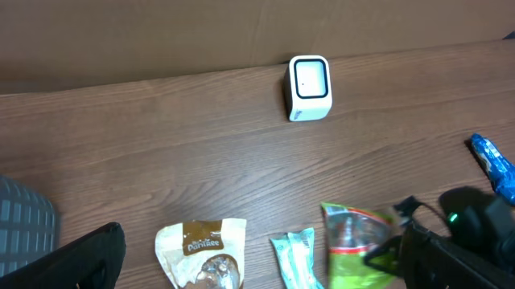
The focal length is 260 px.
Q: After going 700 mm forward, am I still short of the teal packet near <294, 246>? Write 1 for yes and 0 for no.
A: 0
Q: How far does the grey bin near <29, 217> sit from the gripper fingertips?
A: Around 41.9 cm, I'd say.
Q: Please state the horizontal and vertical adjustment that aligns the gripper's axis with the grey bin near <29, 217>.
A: The alignment correction needed for the grey bin near <29, 217> in the gripper's frame is 32.0 cm to the left and 17.6 cm down.
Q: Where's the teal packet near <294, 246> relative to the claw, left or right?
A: Right, that's it.
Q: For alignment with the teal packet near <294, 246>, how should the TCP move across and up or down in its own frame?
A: Go 6.4 cm to the right and 31.1 cm down.
